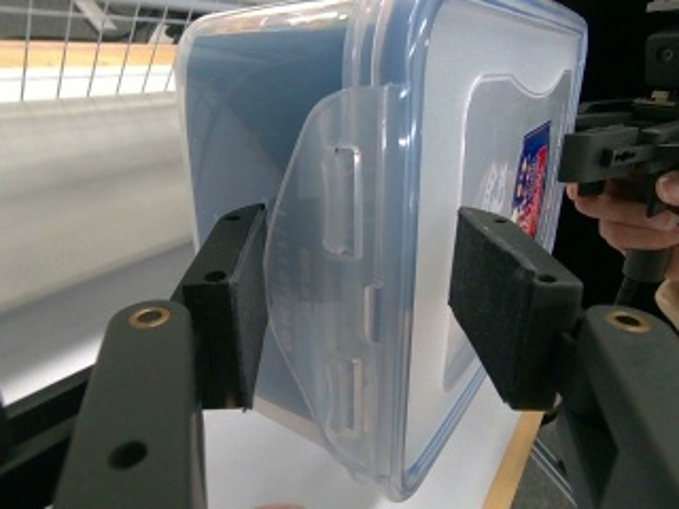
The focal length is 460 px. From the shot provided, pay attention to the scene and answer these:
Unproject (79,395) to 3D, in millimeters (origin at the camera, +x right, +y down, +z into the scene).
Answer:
(-42, 23, 73)

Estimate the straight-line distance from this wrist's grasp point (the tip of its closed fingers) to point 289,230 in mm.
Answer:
29

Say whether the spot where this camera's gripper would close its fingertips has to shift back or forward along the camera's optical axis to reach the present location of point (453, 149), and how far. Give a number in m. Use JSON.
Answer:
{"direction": "forward", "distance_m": 0.046}

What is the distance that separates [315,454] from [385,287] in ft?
0.734

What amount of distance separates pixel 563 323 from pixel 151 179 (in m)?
0.360

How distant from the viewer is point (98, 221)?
0.323 meters

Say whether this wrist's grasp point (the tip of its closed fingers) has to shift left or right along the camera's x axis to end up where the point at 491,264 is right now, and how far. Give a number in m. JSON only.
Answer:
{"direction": "right", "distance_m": 0.029}

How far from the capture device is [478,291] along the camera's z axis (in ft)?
0.338

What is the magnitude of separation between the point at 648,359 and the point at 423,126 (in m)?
0.073

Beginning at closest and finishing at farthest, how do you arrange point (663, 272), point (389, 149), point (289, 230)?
point (389, 149), point (289, 230), point (663, 272)

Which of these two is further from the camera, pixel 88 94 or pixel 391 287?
pixel 88 94

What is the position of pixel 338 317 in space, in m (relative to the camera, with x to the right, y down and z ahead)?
(0.000, 0.018, 0.132)

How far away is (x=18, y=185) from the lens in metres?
0.306

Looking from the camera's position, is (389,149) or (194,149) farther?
(194,149)

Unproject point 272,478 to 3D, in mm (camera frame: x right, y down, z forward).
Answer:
(-41, 138, 282)

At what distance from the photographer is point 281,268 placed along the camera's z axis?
140 millimetres

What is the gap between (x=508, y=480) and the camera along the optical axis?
0.399m

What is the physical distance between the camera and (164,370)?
6.4 cm

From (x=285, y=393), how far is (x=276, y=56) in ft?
0.371

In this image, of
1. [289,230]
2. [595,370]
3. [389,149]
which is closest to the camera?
[595,370]

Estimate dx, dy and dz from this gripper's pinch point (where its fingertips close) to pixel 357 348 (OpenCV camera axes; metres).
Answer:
(0.002, 0.032, 0.026)

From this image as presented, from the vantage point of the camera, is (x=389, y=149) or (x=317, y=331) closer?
(x=389, y=149)

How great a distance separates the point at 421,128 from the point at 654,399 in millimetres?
71

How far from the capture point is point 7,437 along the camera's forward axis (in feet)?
0.207

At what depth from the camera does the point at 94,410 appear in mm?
57

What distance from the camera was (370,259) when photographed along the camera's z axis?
0.119 metres

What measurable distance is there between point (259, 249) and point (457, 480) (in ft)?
1.077
